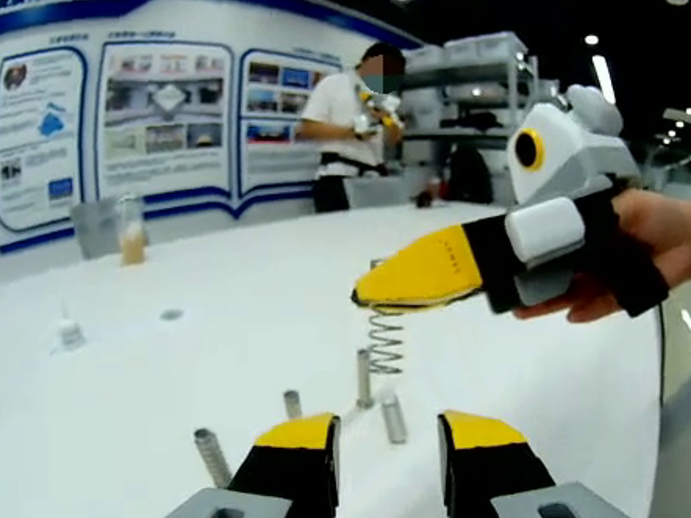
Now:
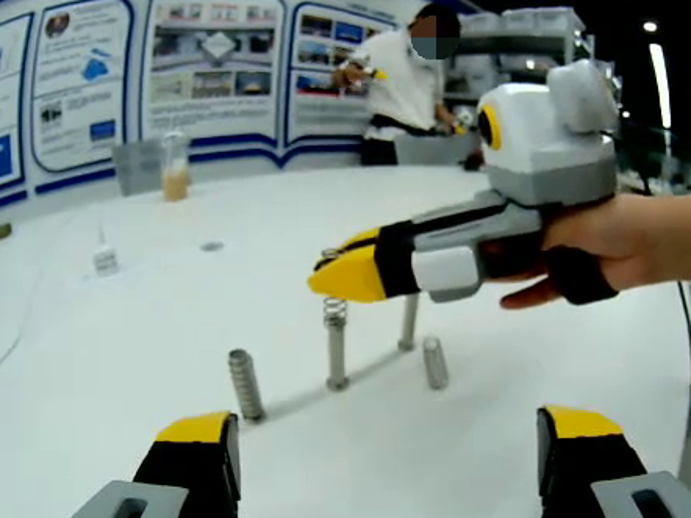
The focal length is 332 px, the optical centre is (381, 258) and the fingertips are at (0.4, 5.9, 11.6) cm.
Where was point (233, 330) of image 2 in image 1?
[199, 405]
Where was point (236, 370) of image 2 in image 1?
[203, 448]
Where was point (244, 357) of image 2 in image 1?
[209, 436]
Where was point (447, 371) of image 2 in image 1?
[406, 425]
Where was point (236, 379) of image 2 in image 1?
[205, 455]
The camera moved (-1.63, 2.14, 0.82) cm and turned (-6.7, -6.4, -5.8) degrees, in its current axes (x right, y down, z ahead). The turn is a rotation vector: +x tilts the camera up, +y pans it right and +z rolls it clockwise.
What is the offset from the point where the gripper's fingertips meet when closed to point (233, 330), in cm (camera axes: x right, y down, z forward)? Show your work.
Match in image 1: (199, 405)
Lens distortion: too large to triangulate
Depth by eye ~ 28.7 cm
Right of the camera ~ -14.0 cm
Down from the camera ~ 6.9 cm
Offset = (right, down, depth) - fingertips = (-14.0, 6.9, 28.7) - (0.4, 5.9, 11.6) = (-14.4, 1.0, 17.1) cm
Between the fingers? no
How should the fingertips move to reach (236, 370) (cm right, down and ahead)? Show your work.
Match in image 1: (203, 448)
Lens distortion: too large to triangulate
Depth by eye ~ 17.5 cm
Right of the camera ~ -8.5 cm
Down from the camera ~ 6.6 cm
Offset = (right, down, depth) - fingertips = (-8.5, 6.6, 17.5) - (0.4, 5.9, 11.6) = (-8.9, 0.7, 5.9) cm
Between the fingers? no
